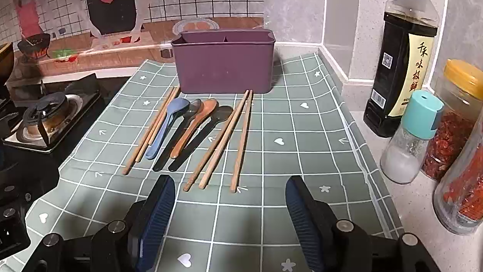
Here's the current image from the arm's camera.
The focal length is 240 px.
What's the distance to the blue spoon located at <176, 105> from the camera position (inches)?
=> 15.9
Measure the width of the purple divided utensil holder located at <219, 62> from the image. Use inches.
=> 7.1
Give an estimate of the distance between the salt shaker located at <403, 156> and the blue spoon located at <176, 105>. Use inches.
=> 14.1
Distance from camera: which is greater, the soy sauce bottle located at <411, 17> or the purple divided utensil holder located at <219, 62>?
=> purple divided utensil holder
